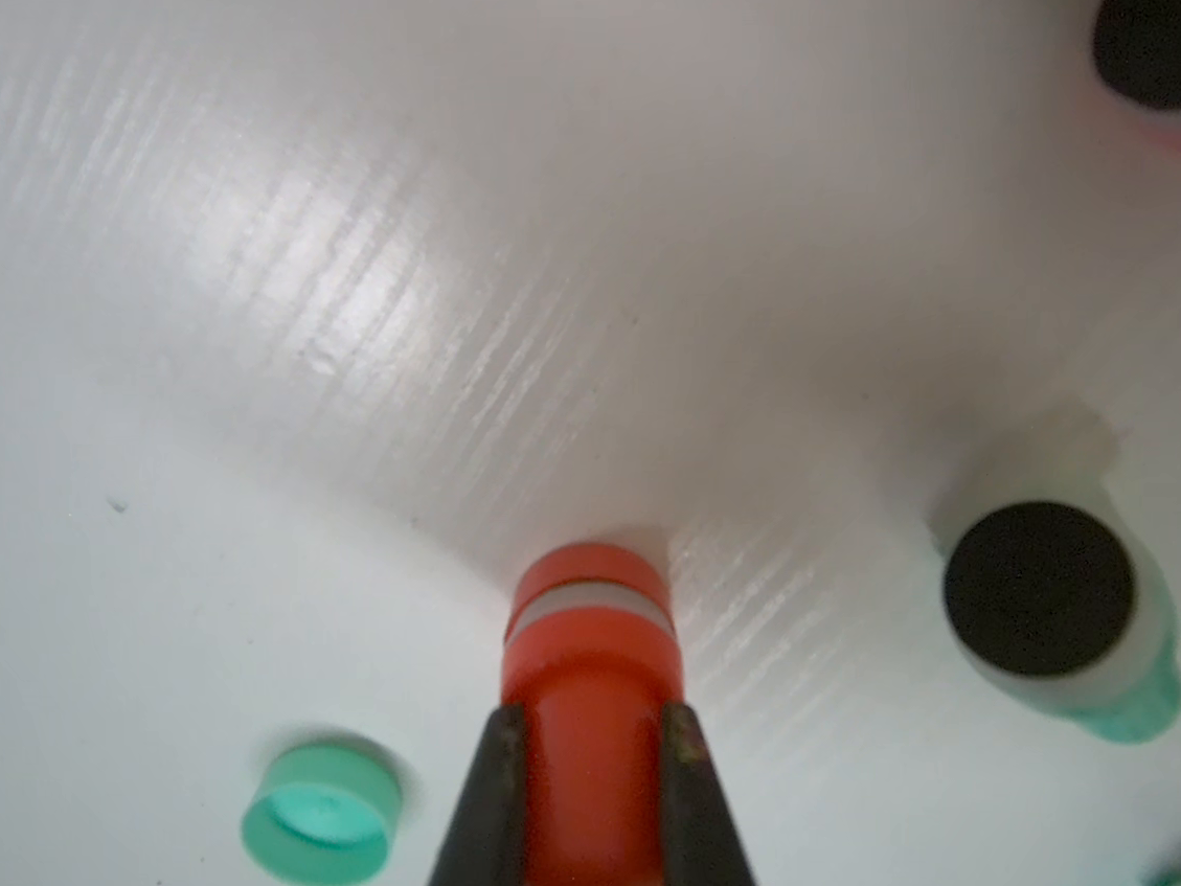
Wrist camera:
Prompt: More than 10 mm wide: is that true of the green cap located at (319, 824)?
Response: Yes.

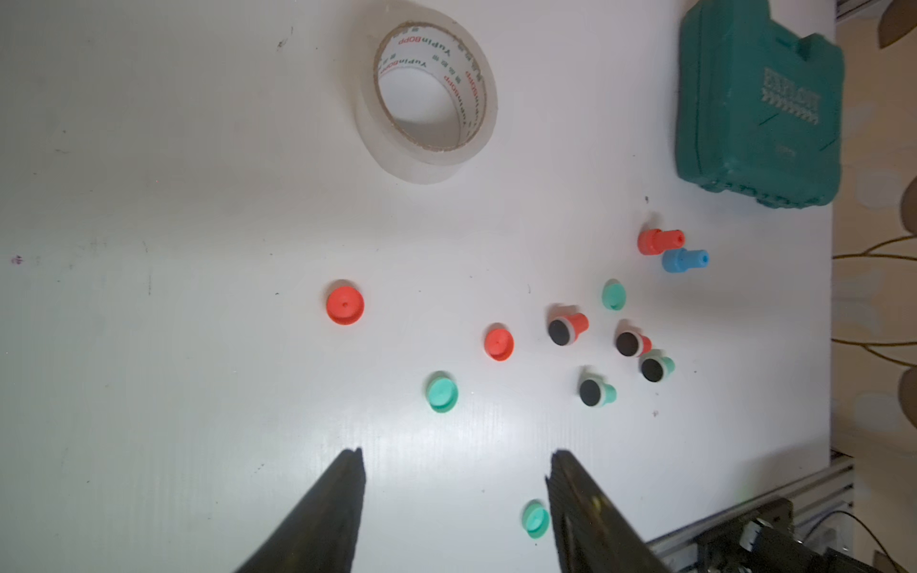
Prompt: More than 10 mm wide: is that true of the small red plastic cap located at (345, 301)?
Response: Yes.

